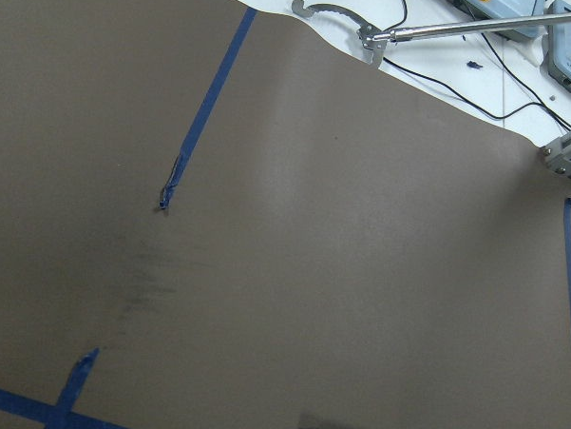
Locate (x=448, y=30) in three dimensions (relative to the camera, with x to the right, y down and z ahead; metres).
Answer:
(0.250, -0.281, 0.679)

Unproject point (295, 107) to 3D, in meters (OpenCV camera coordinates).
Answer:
(0.010, -0.101, 0.417)

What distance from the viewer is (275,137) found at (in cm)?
39.4

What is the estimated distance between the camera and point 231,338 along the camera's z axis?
30.7 centimetres

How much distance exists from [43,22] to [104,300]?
0.785ft

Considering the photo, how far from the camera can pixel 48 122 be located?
328 mm

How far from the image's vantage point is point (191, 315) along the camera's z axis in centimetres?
30.4

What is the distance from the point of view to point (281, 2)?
25.13 inches

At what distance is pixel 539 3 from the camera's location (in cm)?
83.8

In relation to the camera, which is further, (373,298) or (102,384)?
(373,298)

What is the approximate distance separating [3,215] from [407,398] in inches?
12.31

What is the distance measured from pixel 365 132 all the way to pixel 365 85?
0.203 feet

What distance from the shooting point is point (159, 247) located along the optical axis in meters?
0.317

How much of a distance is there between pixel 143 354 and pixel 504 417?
0.286 meters

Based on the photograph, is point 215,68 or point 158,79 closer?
point 158,79

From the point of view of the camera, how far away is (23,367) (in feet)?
0.847

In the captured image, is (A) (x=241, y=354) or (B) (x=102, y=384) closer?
(B) (x=102, y=384)

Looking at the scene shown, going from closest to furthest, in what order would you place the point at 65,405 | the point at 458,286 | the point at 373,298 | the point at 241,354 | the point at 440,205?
the point at 65,405 → the point at 241,354 → the point at 373,298 → the point at 458,286 → the point at 440,205

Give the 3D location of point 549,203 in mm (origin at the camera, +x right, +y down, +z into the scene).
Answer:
(290, -13, 484)

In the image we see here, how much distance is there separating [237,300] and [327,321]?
0.072m

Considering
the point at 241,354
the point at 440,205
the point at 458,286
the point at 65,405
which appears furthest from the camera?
the point at 440,205

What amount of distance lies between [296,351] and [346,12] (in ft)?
1.697

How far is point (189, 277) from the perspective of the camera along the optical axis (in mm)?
315
